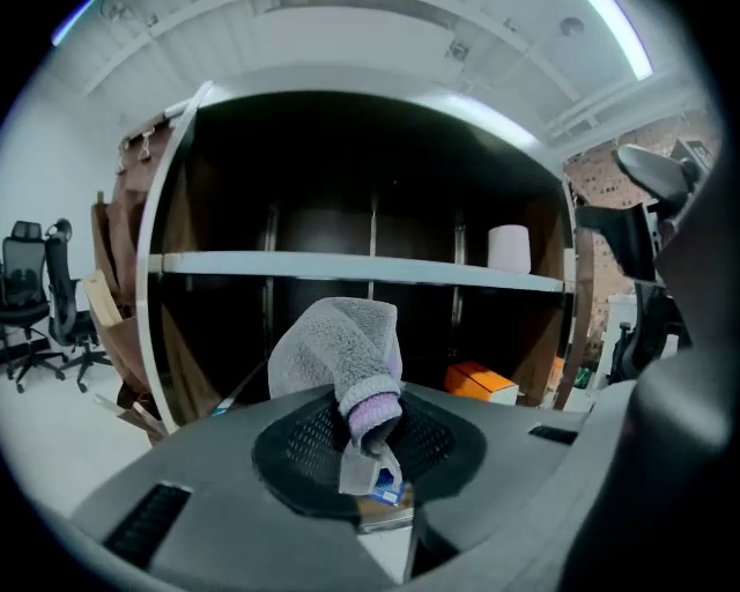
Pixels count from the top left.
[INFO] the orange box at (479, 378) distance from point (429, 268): 307 millimetres
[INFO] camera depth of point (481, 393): 293 millimetres
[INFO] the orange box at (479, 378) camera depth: 328 millimetres
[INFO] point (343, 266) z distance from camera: 190 millimetres
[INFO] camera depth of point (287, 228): 565 millimetres
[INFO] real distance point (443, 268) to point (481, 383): 282 millimetres
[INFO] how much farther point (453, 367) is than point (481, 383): 96 millimetres
